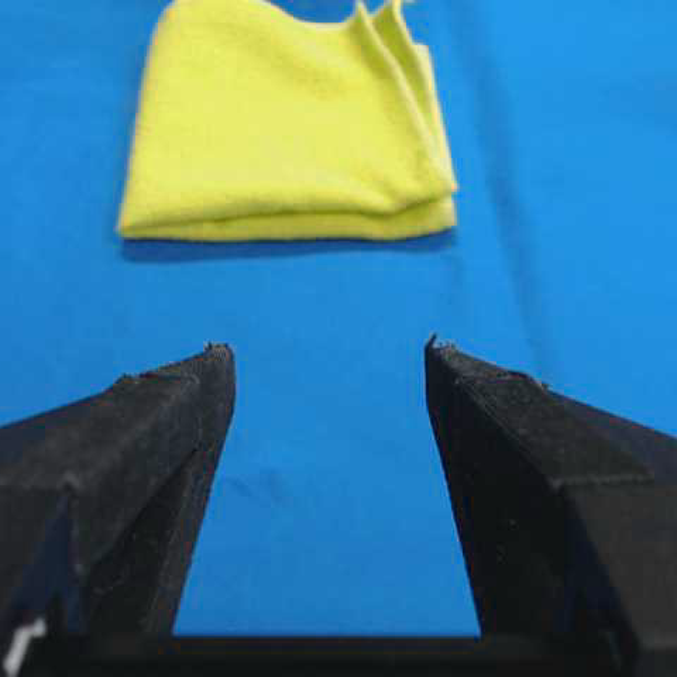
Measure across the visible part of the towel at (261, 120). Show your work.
Real size ≈ 14.4 cm
Edge pixels: (136, 120), (442, 120)
Size in the image = 442 − 136 = 306 px
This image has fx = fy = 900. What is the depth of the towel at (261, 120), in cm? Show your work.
Distance = focal length × real size / size in the image = 900 × 14.4 / 306 = 42.4 cm
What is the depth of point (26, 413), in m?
0.339
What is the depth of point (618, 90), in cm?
45.9
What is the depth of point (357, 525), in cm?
32.1
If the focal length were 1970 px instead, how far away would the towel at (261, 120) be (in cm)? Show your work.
Distance = focal length × real size / size in the image = 1970 × 14.4 / 306 = 92.7 cm
